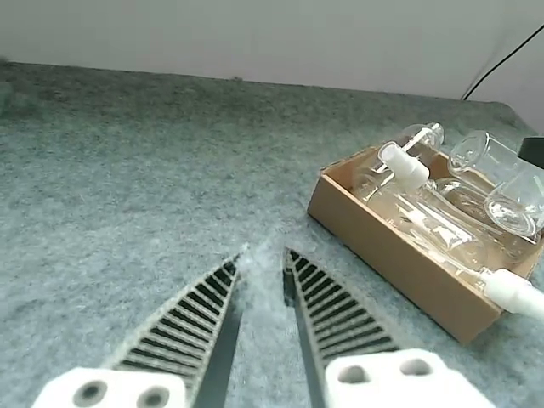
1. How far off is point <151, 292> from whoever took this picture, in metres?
Around 0.231 metres.
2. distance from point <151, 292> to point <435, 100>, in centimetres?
Around 54.7 centimetres.
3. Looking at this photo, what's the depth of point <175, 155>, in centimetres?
Around 33.5 centimetres.
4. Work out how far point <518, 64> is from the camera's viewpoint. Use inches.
Around 24.6 inches.
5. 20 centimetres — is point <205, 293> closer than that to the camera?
Yes.
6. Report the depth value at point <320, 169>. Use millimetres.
Around 377 millimetres.
